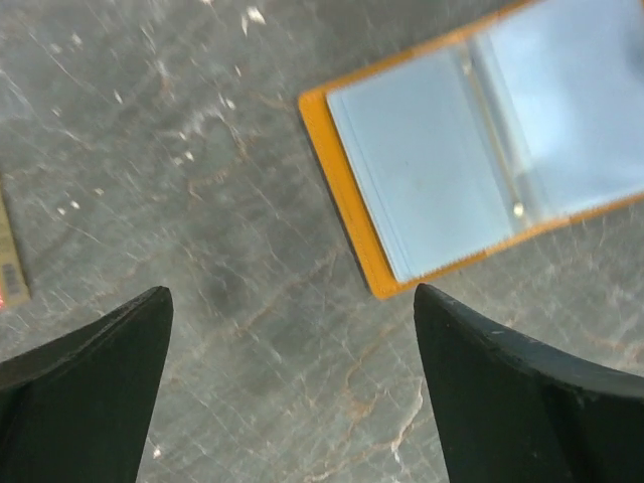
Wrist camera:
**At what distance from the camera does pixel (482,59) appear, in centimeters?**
19.8cm

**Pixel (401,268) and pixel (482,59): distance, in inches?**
3.9in

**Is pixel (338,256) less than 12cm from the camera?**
no

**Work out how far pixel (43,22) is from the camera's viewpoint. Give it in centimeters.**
19.4cm

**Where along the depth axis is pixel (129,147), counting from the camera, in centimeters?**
20.2cm

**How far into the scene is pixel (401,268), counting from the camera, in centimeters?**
20.7cm

